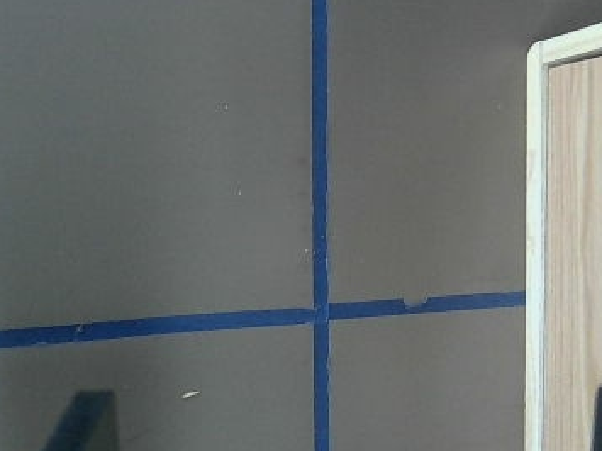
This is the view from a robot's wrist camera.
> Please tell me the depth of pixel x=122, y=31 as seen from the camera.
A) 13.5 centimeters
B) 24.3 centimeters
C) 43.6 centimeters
C)
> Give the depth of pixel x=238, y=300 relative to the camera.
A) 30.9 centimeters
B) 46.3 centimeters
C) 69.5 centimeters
B)
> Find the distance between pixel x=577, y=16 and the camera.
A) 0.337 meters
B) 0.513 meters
B)
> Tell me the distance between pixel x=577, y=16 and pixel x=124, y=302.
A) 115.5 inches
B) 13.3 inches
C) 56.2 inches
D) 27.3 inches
B)
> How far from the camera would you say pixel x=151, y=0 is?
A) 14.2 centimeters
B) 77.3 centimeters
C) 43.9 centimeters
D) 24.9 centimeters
C)
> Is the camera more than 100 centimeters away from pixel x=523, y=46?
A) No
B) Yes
A)
